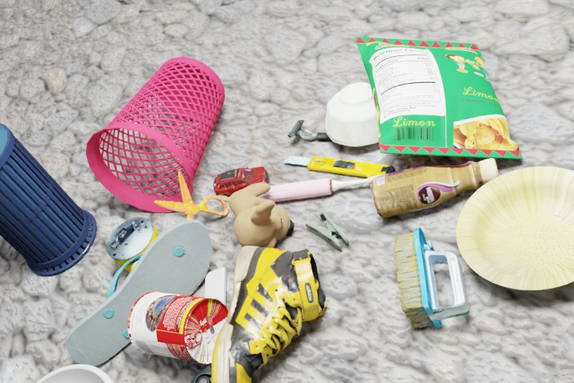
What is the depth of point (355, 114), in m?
1.11
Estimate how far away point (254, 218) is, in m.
1.04
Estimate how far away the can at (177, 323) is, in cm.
100.7
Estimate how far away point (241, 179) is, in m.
1.17
